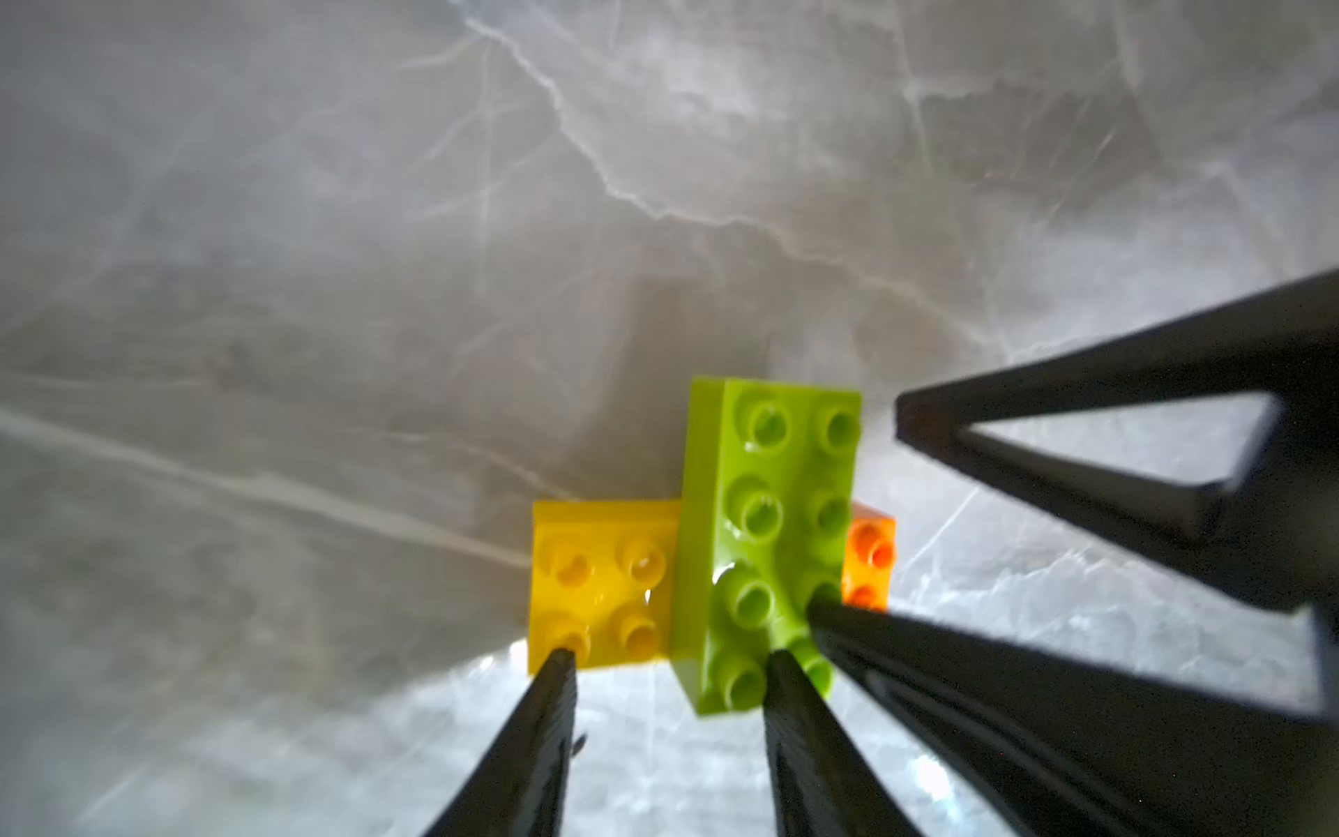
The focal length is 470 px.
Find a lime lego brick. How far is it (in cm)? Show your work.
Location: (769, 460)
Edges: (747, 709), (778, 384)
Size in the image = sqrt((778 - 747)**2 + (709 - 384)**2) = 326 px
Actual size ~ 6.0 cm
Distance = focal length * actual size / size in the image = 470 * 6.0 / 326 = 8.7 cm
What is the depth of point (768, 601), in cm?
9.1
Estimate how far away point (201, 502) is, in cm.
9.6
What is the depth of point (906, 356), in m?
0.15
